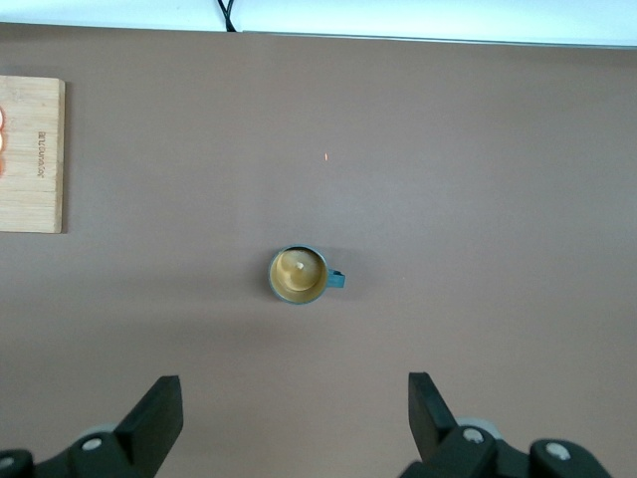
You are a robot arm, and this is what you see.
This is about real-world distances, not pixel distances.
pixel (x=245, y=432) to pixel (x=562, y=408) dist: 523 millimeters.
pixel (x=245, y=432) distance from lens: 616 millimeters.
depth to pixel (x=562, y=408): 631 millimeters.
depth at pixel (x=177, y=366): 613 millimeters.
